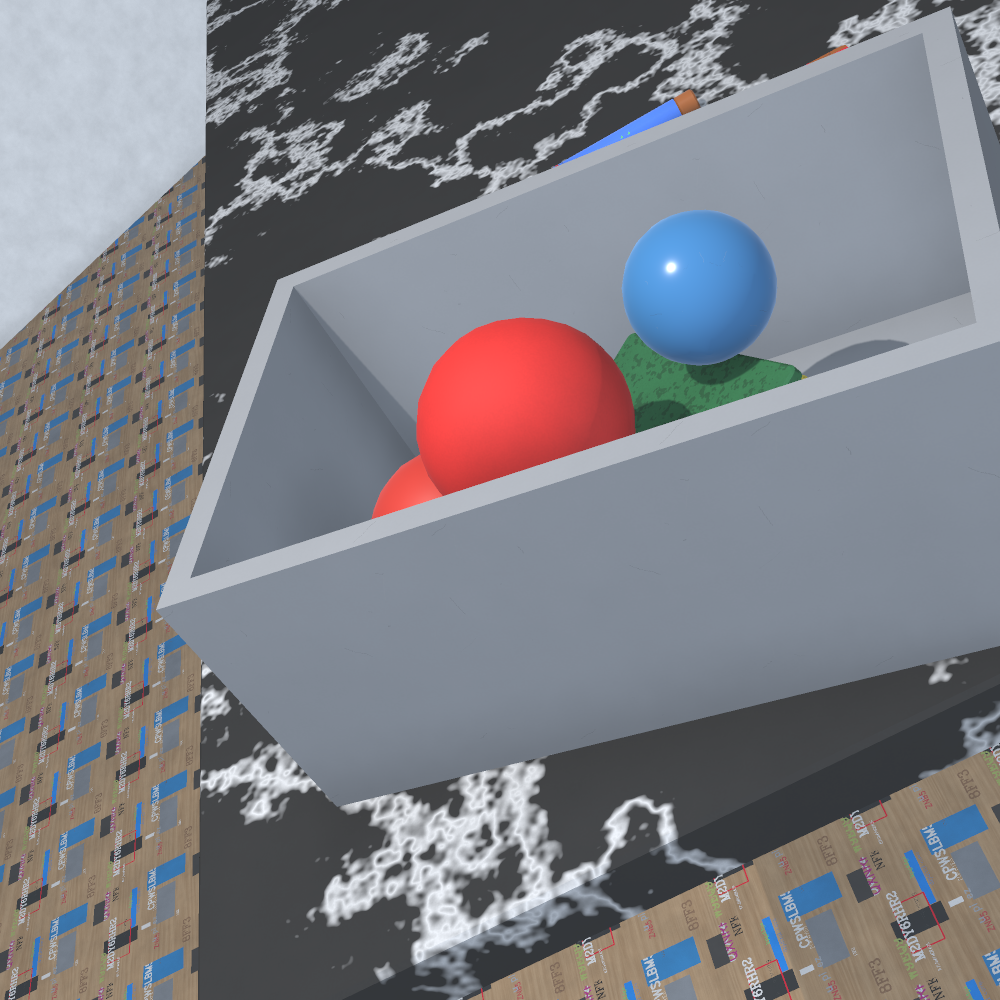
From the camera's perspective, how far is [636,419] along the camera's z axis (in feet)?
2.02

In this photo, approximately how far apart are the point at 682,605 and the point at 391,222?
51.3 centimetres

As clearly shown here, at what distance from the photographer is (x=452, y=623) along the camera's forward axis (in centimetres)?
53.6

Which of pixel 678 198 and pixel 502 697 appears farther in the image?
pixel 678 198

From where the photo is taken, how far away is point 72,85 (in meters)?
3.82

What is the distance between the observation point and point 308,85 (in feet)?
4.00

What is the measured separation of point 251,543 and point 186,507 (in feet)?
7.45

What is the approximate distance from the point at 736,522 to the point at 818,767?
0.298ft

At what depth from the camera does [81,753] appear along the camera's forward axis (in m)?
2.43

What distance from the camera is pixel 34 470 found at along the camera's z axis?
10.618 ft

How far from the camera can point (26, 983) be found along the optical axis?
2111mm

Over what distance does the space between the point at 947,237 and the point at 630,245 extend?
12.7 cm

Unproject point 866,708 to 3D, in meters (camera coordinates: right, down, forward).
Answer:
(0.122, 0.069, 0.523)

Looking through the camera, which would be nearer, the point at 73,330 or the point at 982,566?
the point at 982,566

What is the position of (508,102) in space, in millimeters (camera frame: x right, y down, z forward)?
(5, -256, 1013)

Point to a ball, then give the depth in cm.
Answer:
[699, 287], 55.3 cm

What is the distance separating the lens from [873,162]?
611mm

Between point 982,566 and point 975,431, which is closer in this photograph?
point 975,431
